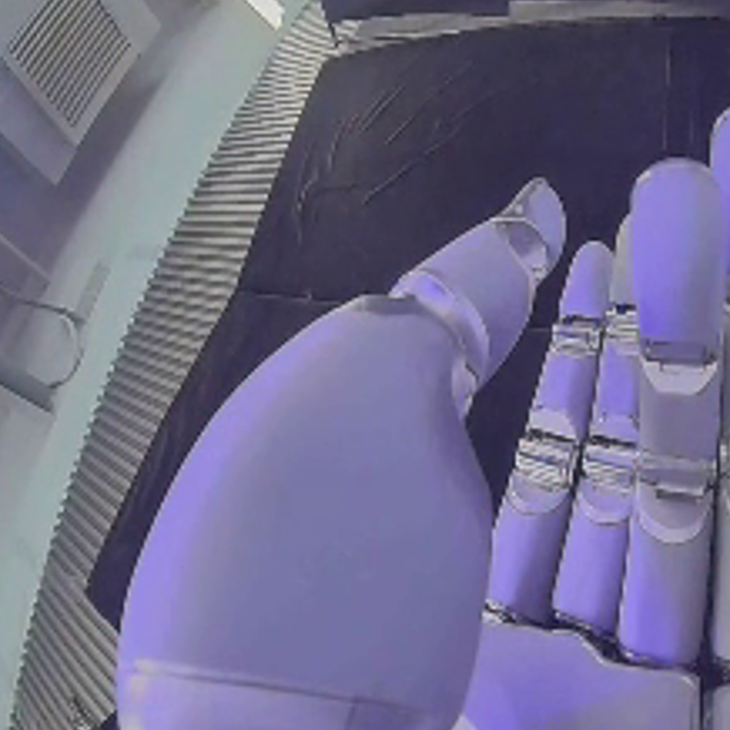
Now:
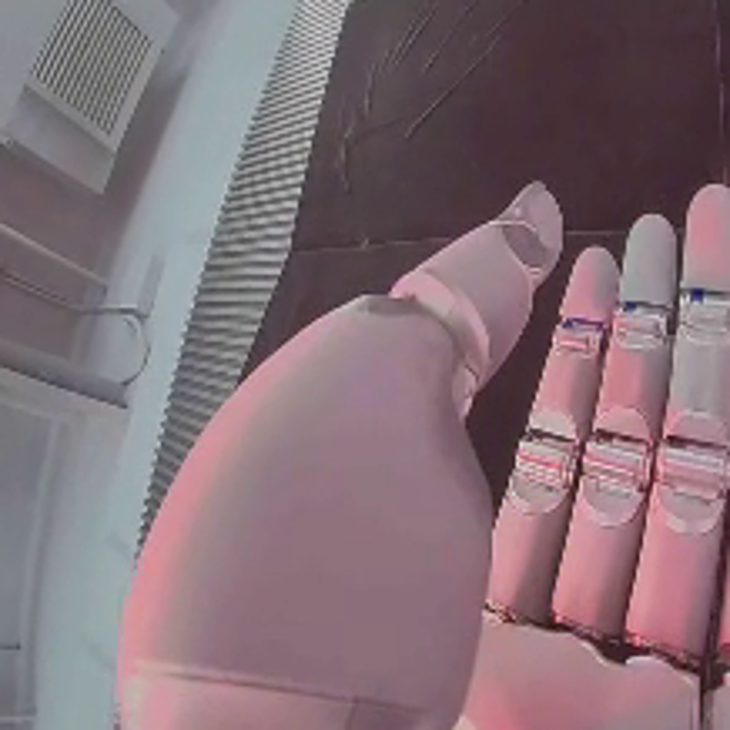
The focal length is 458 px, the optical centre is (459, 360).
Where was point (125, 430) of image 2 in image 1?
[47, 434]
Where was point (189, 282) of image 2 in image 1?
[130, 297]
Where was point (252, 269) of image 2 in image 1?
[196, 299]
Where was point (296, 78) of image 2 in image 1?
[264, 118]
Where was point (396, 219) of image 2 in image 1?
[341, 282]
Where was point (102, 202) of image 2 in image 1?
[55, 194]
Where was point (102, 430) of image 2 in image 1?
[23, 429]
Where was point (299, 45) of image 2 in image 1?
[272, 86]
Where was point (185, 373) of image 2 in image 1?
[115, 389]
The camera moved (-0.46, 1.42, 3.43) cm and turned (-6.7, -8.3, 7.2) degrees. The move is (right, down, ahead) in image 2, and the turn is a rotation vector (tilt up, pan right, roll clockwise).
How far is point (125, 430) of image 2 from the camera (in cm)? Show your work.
Match in image 1: (47, 434)
Lens distortion: too large to triangulate
Estimated depth ≈ 139.2 cm
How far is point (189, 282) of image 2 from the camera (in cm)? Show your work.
Match in image 1: (130, 297)
Lens distortion: too large to triangulate
Estimated depth ≈ 138.4 cm
